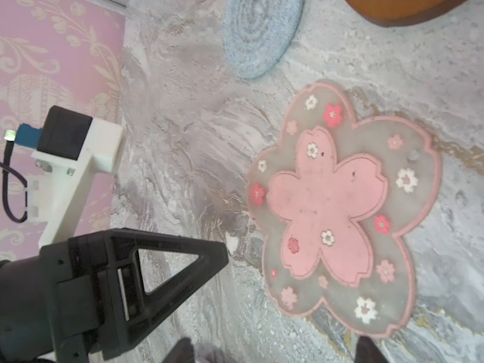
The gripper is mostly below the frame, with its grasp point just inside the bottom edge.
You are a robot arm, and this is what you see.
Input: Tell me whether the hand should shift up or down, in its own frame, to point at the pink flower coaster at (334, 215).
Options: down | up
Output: down
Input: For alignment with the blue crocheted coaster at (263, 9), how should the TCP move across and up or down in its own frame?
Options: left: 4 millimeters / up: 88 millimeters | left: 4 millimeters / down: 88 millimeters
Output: left: 4 millimeters / up: 88 millimeters
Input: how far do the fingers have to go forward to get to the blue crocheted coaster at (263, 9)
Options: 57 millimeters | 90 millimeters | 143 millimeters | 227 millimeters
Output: 227 millimeters
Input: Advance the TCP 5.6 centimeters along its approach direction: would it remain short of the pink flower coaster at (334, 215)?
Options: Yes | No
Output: Yes
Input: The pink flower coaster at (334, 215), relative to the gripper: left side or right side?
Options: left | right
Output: right
